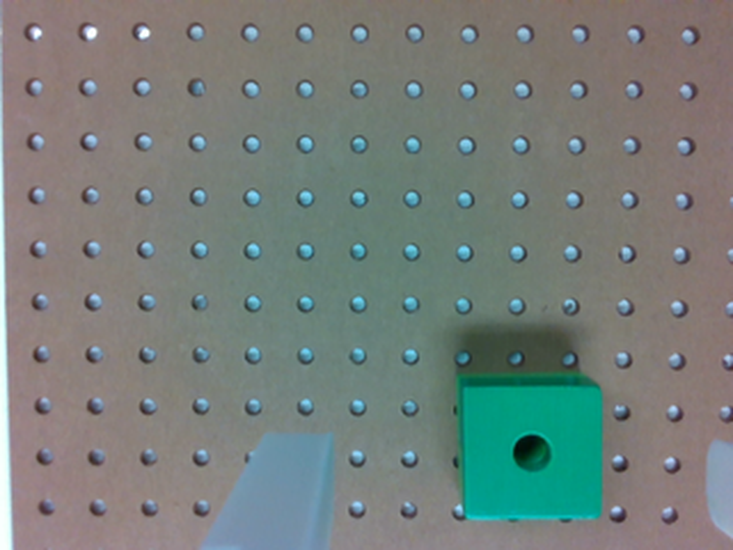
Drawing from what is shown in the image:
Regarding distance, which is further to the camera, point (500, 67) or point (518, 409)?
point (500, 67)

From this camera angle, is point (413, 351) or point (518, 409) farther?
point (413, 351)

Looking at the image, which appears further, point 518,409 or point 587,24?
point 587,24

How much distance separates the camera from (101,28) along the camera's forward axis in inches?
12.96

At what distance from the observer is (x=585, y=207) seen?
33.2 cm

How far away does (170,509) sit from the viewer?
0.35 metres

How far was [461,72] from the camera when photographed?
1.075 feet

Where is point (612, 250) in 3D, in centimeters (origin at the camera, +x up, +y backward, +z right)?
(1.1, -33.3, 11.5)

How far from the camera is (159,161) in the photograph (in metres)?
0.33

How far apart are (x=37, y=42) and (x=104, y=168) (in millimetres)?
65

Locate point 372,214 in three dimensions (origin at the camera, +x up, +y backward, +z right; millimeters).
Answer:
(28, -333, 2)

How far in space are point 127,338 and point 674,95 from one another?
0.924 ft

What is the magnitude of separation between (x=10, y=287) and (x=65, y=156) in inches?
2.68

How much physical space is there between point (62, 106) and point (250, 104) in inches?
3.47

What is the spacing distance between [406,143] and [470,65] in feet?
0.15

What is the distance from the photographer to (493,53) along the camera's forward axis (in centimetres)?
32.7

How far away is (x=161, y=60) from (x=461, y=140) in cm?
14.5

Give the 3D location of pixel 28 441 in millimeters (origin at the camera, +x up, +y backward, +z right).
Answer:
(-81, -345, -165)

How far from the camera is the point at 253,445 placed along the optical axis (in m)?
0.34

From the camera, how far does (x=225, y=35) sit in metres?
0.33

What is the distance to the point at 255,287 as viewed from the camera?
337mm
